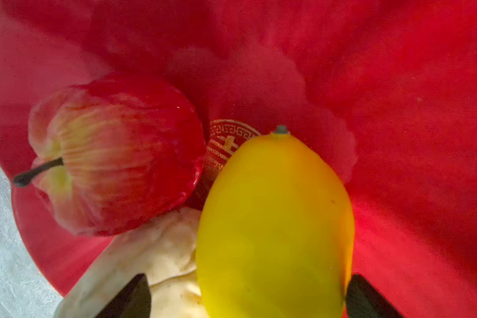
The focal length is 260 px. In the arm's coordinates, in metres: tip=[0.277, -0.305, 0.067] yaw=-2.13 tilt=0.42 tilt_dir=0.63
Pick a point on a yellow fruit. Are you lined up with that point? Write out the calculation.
Yellow fruit: at (275, 247)
Going straight down, the gripper lands at: (244, 288)
Gap right in the image ≈ 0.011 m
Gap up in the image ≈ 0.021 m
Image right, in the arm's axes = (cos(yaw), sin(yaw)) = (cos(-2.13), sin(-2.13)) = (-0.531, -0.848)
Image up, in the arm's axes = (-sin(yaw), cos(yaw)) = (0.848, -0.531)
Move = gap right × image right + gap up × image up = 0.011 × (-0.531, -0.848) + 0.021 × (0.848, -0.531) = (0.012, -0.020) m
Goal = tip + move = (0.277, -0.305) + (0.012, -0.020) = (0.289, -0.325) m
Length of the move = √(0.012² + (-0.020)²) = 0.023 m
Lined up (within 0.02 m)? 0.023 ≥ 0.02, so no
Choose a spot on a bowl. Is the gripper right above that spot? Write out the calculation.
Bowl: at (446, 98)
Going straight down, the gripper lands at: (244, 288)
Gap right in the image ≈ 0.055 m
Gap up in the image ≈ 0.063 m
Image right, in the arm's axes = (cos(yaw), sin(yaw)) = (cos(-2.13), sin(-2.13)) = (-0.531, -0.848)
Image up, in the arm's axes = (-sin(yaw), cos(yaw)) = (0.848, -0.531)
Move = gap right × image right + gap up × image up = 0.055 × (-0.531, -0.848) + 0.063 × (0.848, -0.531) = (0.024, -0.080) m
Goal = tip + move = (0.277, -0.305) + (0.024, -0.080) = (0.301, -0.385) m
Length of the move = √(0.024² + (-0.080)²) = 0.084 m
Lined up (within 0.02 m)? 0.084 ≥ 0.02, so no
